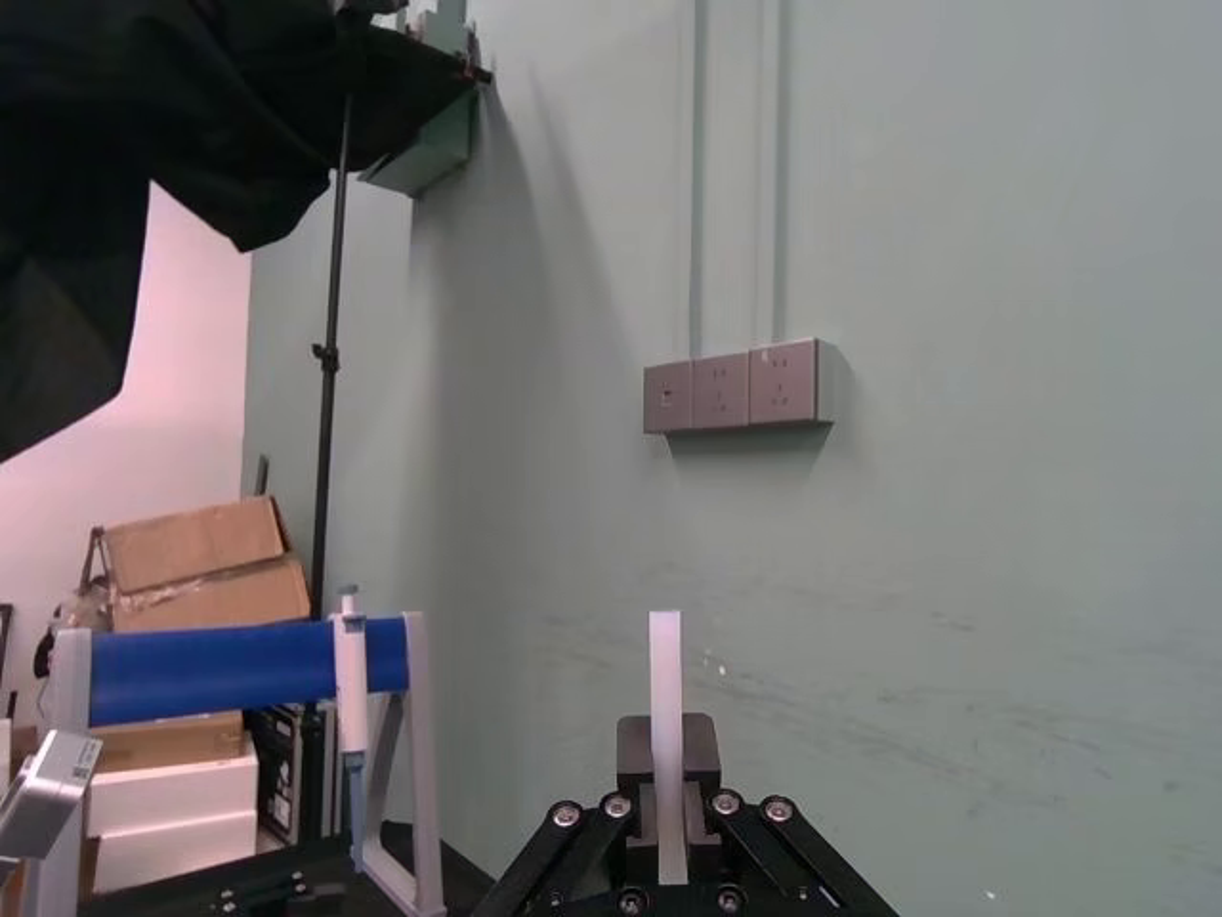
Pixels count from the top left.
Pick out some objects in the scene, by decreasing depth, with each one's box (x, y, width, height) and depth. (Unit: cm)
1. cardboard box: [86, 497, 223, 135], 171.7 cm
2. cardboard box: [94, 713, 150, 61], 163.1 cm
3. white box: [86, 739, 172, 98], 150.5 cm
4. white box: [94, 810, 162, 84], 147.5 cm
5. black cloth: [0, 0, 470, 460], 106.1 cm
6. power outlet box: [643, 361, 50, 73], 93.8 cm
7. power outlet box: [691, 353, 57, 77], 87.3 cm
8. power outlet box: [748, 338, 84, 88], 80.0 cm
9. blue and white rack: [23, 613, 422, 304], 56.1 cm
10. silver device: [0, 730, 101, 156], 33.7 cm

